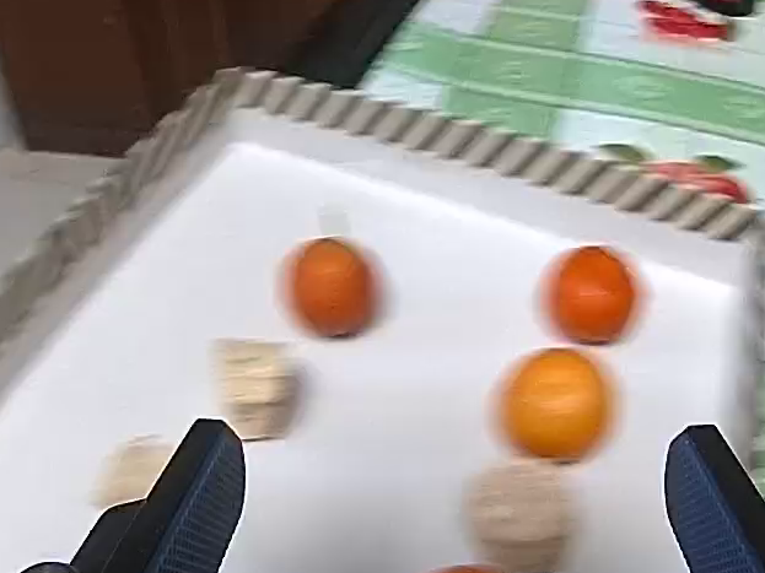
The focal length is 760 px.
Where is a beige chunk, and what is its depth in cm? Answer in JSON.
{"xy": [253, 374], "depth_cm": 20.0}
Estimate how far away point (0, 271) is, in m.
1.312
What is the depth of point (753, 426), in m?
0.197
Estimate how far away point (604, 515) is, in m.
0.205
